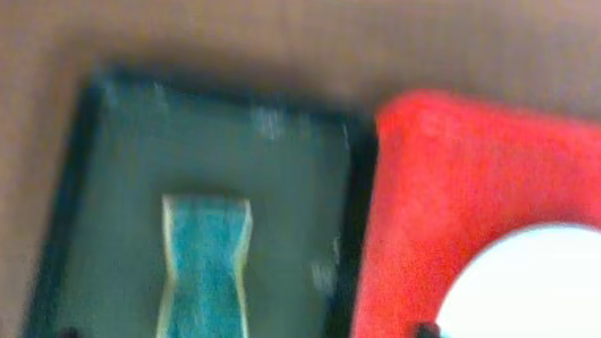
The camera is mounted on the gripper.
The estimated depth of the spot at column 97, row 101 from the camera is 32.6 centimetres.
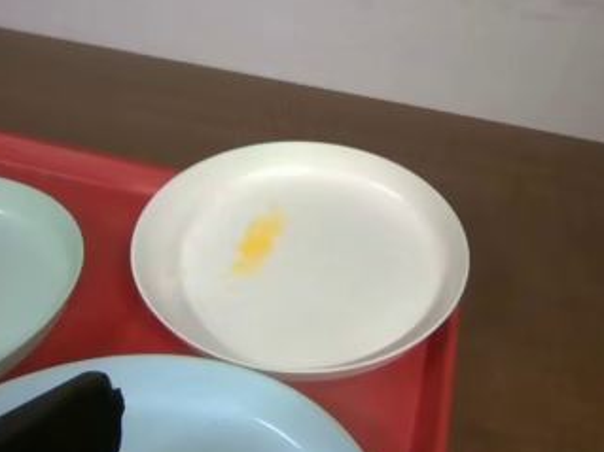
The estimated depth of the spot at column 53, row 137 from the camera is 49.4 centimetres.
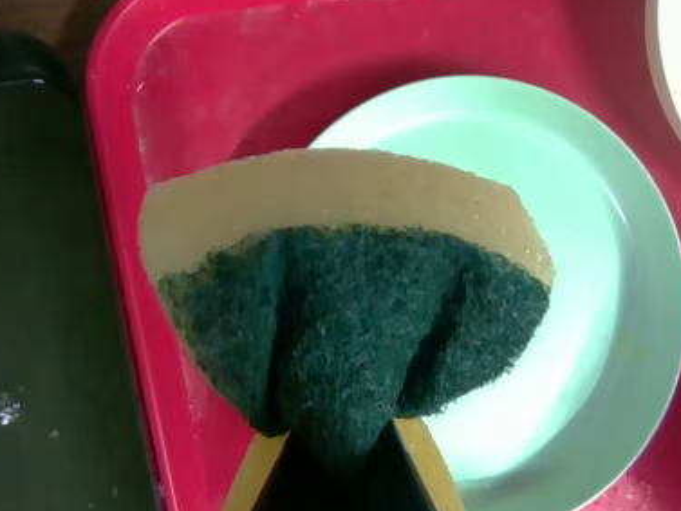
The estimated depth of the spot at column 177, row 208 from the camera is 7.7 centimetres.
